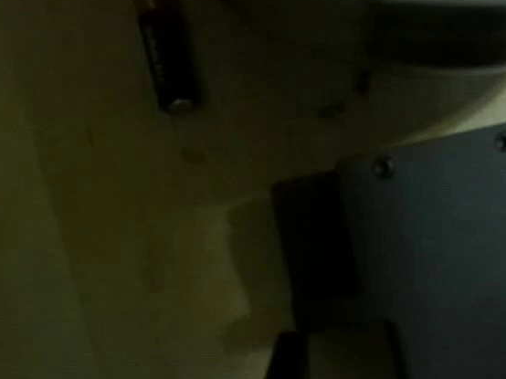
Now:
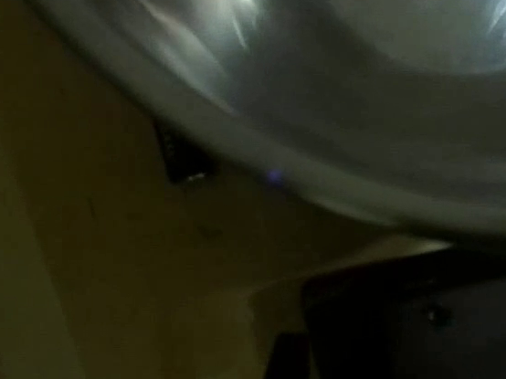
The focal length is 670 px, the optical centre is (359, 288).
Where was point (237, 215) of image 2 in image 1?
[217, 140]
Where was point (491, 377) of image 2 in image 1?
[434, 227]
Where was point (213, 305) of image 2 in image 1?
[193, 219]
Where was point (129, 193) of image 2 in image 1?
[122, 121]
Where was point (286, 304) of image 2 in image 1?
[260, 219]
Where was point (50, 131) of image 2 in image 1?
[57, 69]
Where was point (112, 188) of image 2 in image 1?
[108, 117]
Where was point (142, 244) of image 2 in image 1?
[132, 165]
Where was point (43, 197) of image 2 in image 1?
[46, 124]
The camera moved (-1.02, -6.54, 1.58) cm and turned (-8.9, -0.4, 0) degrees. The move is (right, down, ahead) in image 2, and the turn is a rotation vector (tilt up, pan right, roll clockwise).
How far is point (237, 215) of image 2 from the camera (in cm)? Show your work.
Same point in image 1: (217, 140)
Lens distortion: small
With the camera's turn undone = (217, 140) rotated by (8.9, 0.4, 0) degrees = (215, 26)
Disparity in y = 26 − 215 = -189 px
Pixels from centre = 26 − 288 = -262 px
Depth = (focal length × move down − pixels from centre × move ahead) / disparity = (670 × (-6.54) − (-262) × 1.58) / (-189) = (-4381.8 − (-413.96)) / (-189) = -3967.84 / (-189) = 21.0 cm
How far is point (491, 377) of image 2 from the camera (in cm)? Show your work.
Same point in image 1: (434, 227)
Lens distortion: small
With the camera's turn undone = (434, 227) rotated by (8.9, 0.4, 0) degrees = (441, 120)
Disparity in y = 120 − 377 = -257 px
Pixels from centre = 120 − 288 = -168 px
Depth = (focal length × move down − pixels from centre × move ahead) / disparity = (670 × (-6.54) − (-168) × 1.58) / (-257) = (-4381.8 − (-265.44)) / (-257) = -4116.36 / (-257) = 16.0 cm
